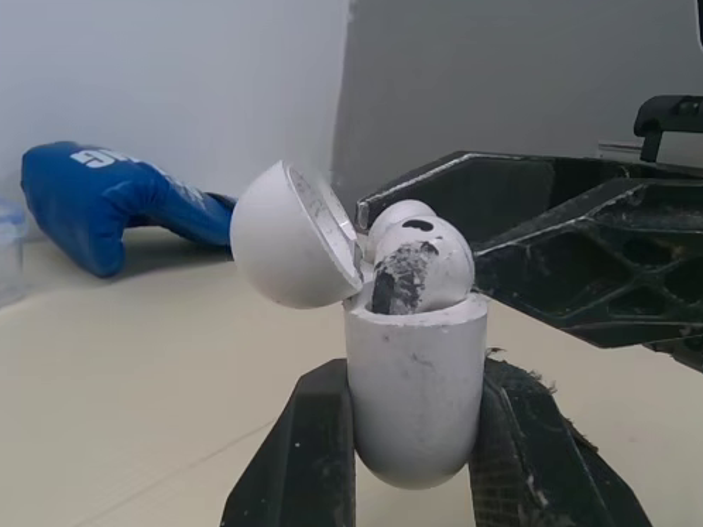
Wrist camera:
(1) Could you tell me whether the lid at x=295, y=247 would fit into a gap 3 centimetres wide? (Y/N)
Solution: Y
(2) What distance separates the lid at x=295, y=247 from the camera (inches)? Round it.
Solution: 3 inches
